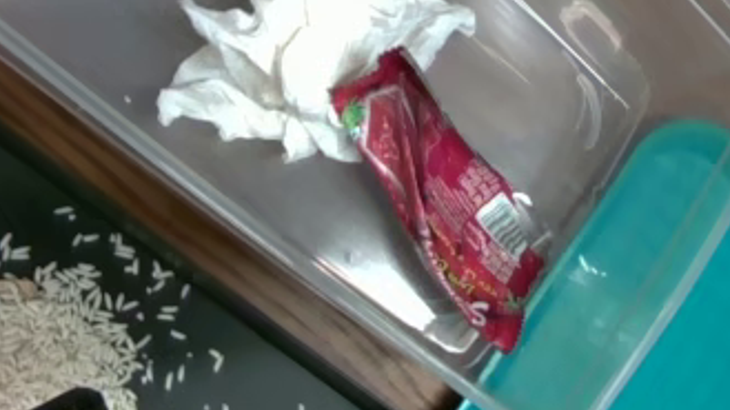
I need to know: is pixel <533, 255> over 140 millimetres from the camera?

yes

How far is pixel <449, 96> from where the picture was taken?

340 millimetres

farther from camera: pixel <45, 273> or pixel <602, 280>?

pixel <602, 280>

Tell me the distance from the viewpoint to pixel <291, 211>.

322 millimetres

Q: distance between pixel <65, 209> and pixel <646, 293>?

230 millimetres

